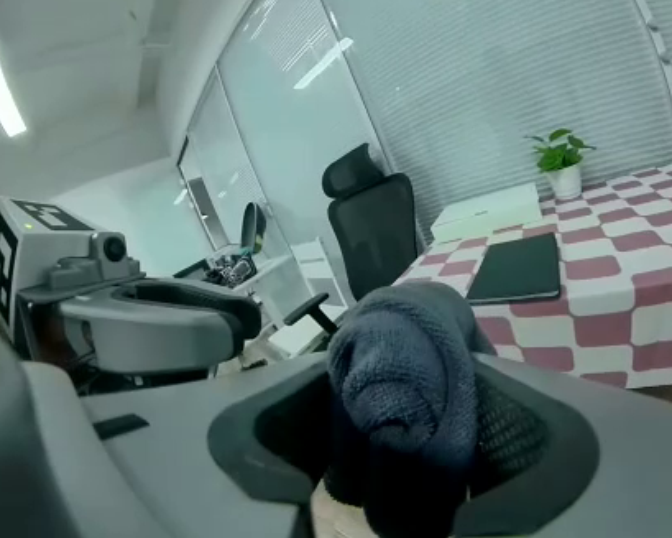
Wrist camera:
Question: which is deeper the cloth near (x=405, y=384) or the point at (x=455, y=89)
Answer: It would be the point at (x=455, y=89).

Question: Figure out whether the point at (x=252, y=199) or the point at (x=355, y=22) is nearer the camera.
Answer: The point at (x=355, y=22) is nearer the lens.

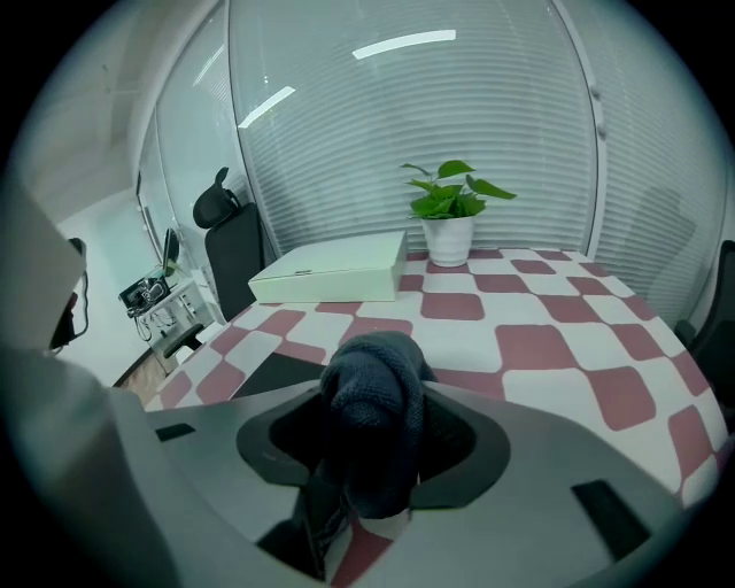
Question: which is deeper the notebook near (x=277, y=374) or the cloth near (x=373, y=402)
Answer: It would be the notebook.

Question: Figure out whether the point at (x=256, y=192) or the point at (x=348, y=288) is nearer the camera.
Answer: The point at (x=348, y=288) is nearer the lens.

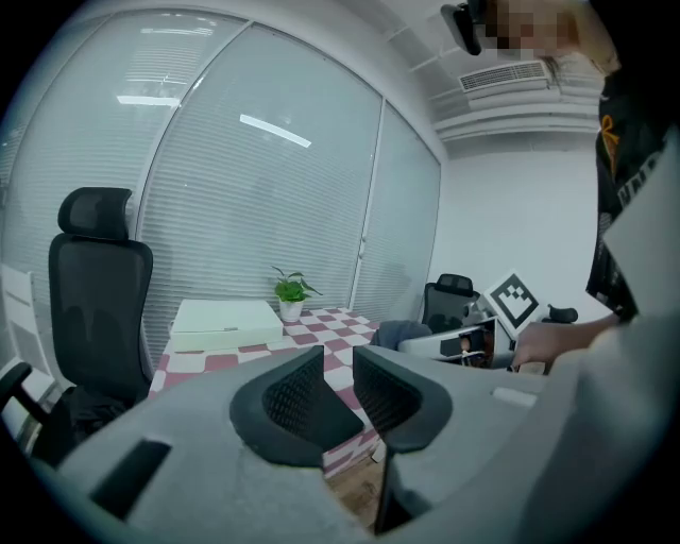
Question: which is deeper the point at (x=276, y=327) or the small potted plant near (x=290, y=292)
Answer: It would be the small potted plant near (x=290, y=292).

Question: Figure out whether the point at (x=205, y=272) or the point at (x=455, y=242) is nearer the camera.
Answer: The point at (x=205, y=272) is nearer the lens.

